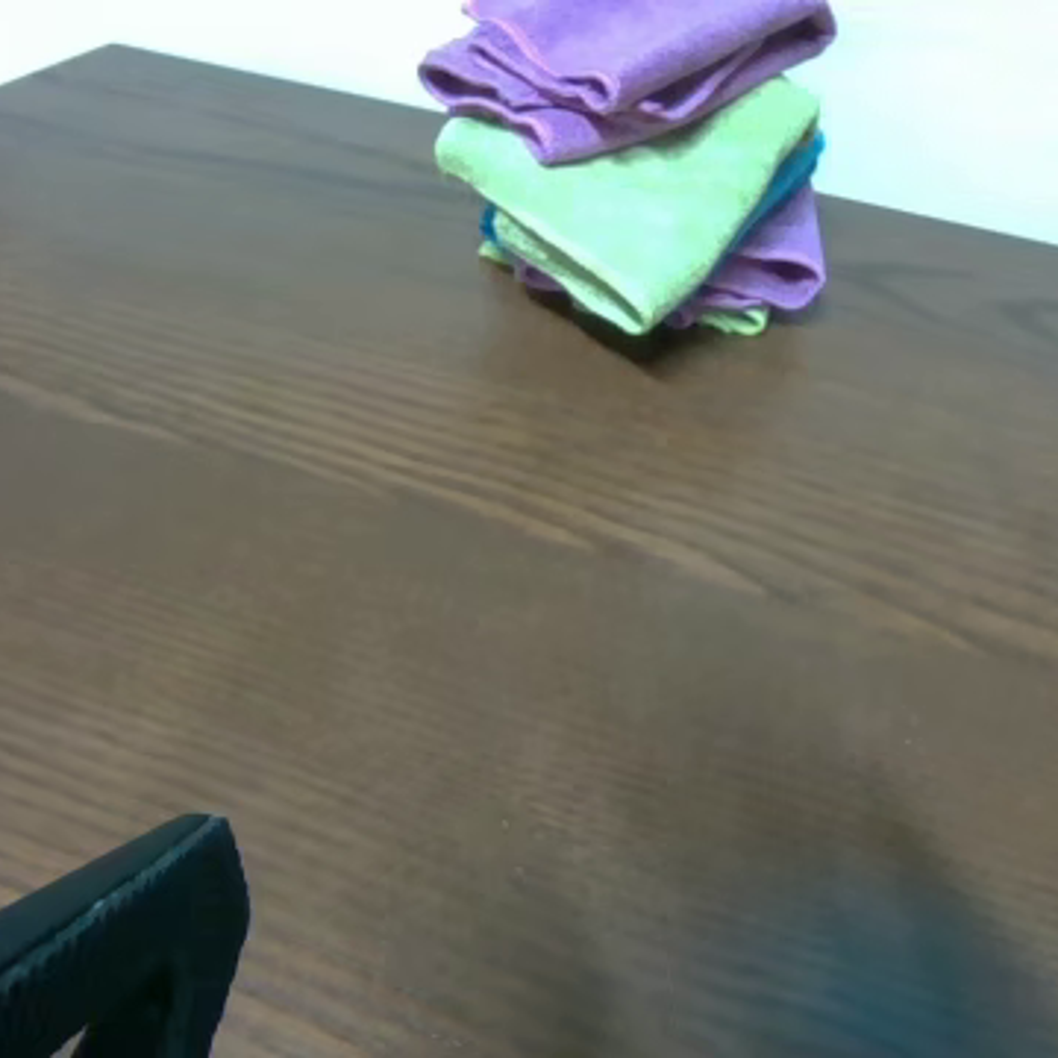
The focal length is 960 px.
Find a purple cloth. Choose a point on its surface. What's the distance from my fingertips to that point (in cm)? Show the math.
Where the fingertips would meet: pixel (665, 868), depth ≈ 9.5 cm
Purple cloth: pixel (586, 72), depth ≈ 35.8 cm
Ahead = object depth − fingertip depth = 35.8 − 9.5 = 26.3 cm
Right of the fingertips ≈ -3.2 cm
Down from the fingertips ≈ -20.6 cm
Distance = √(ahead² + right² + down²) = √(26.3² + (-3.2)² + (-20.6)²) = 33.6 cm
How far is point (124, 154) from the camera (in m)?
0.520
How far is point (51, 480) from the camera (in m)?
0.329
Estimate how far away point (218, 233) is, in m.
0.467
